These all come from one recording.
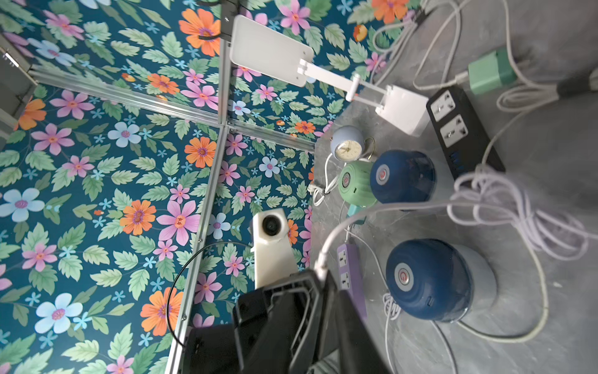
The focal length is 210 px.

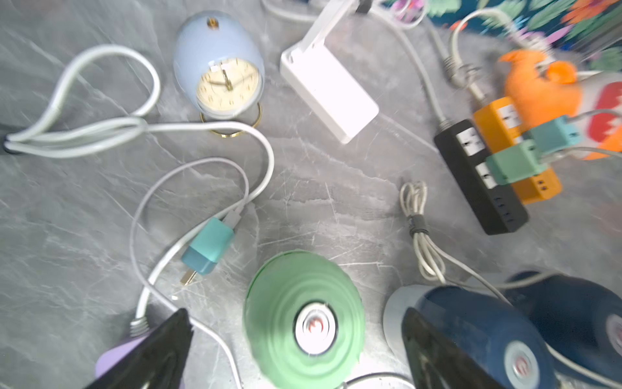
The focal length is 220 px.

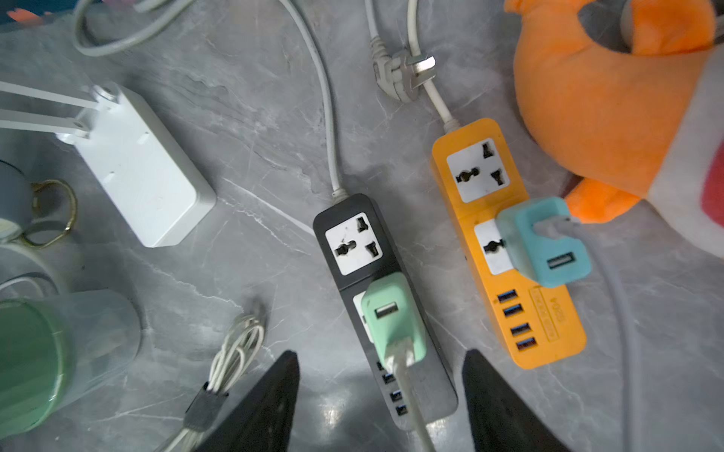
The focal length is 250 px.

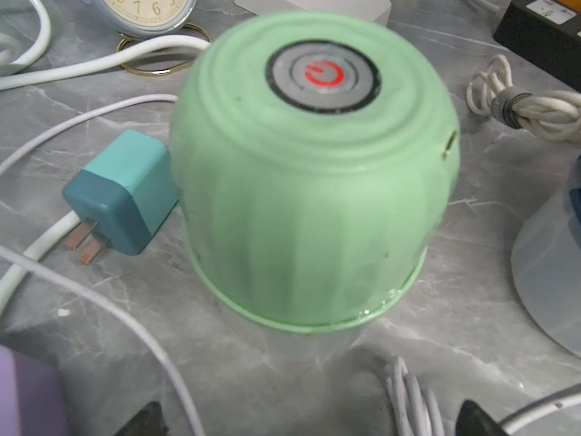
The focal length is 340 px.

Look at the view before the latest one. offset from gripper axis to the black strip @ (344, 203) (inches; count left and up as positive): (0.9, 0.5)
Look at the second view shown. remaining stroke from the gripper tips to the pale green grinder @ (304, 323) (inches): 0.9
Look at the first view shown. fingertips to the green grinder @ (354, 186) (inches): 12.1
